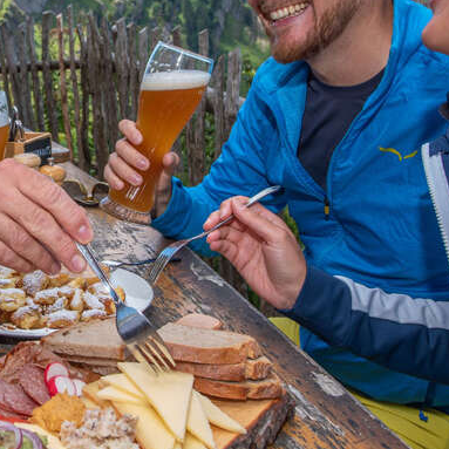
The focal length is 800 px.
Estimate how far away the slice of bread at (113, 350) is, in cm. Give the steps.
Edges: (43, 339), (260, 346)
True size: about 15.7 cm
Size in pixels = sqrt((260 - 43)^2 + (346 - 339)^2) = 217 px
Distance from the camera = focal length * true size / size in pixels = 800 * 15.7 / 217 = 57.9 cm
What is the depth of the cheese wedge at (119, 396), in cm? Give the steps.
Edges: (99, 390), (145, 404)
True size: about 3.1 cm
Size in pixels = sqrt((145 - 99)^2 + (404 - 390)^2) = 48 px
Distance from the camera = focal length * true size / size in pixels = 800 * 3.1 / 48 = 51.7 cm
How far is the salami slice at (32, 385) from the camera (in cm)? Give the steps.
Edges: (27, 364), (38, 406)
True size: about 2.9 cm
Size in pixels = sqrt((38 - 27)^2 + (406 - 364)^2) = 43 px
Distance from the camera = focal length * true size / size in pixels = 800 * 2.9 / 43 = 54.0 cm
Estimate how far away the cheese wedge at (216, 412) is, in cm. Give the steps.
Edges: (192, 392), (243, 433)
True size: about 4.2 cm
Size in pixels = sqrt((243 - 192)^2 + (433 - 392)^2) = 65 px
Distance from the camera = focal length * true size / size in pixels = 800 * 4.2 / 65 = 51.7 cm
